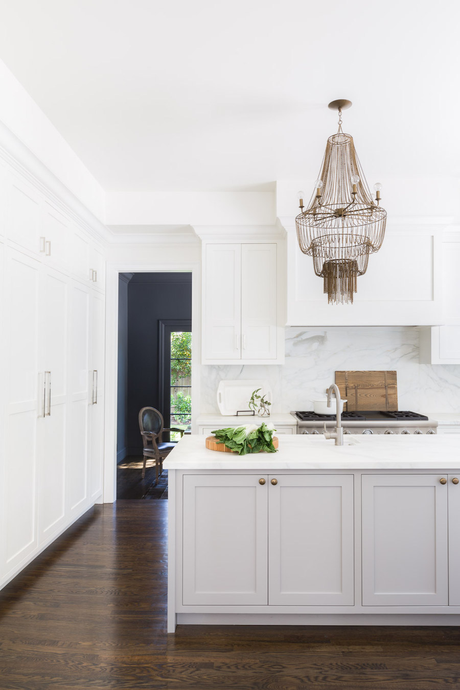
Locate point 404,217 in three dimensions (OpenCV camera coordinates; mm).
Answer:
(1442, -1055, 3891)

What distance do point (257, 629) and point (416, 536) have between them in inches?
35.5

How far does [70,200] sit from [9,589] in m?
2.55

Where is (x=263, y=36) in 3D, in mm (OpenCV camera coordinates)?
(154, -1426, 2164)

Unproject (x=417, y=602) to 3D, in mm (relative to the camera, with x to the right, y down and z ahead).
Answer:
(905, 1244, 2262)

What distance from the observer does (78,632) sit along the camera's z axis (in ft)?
7.54

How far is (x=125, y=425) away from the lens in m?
6.89

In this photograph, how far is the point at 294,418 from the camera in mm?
4004

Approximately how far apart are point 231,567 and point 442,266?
3.06m

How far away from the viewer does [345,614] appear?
7.53 feet

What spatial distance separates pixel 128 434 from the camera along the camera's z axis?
6.89 meters

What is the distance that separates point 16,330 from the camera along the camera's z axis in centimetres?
270

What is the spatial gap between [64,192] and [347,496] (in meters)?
2.67

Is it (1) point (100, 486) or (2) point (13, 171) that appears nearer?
(2) point (13, 171)

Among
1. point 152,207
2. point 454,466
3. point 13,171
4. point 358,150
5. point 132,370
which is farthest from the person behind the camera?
point 132,370

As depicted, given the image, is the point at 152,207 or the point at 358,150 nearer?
the point at 358,150

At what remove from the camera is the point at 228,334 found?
4.17 meters

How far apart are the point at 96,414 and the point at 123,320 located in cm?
278

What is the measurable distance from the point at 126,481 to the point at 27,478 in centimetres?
266

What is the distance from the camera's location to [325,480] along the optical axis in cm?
229

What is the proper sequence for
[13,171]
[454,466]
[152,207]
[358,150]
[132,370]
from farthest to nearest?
[132,370], [152,207], [358,150], [13,171], [454,466]

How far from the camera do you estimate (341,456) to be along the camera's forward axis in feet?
7.72

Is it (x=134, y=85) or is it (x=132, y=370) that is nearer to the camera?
(x=134, y=85)
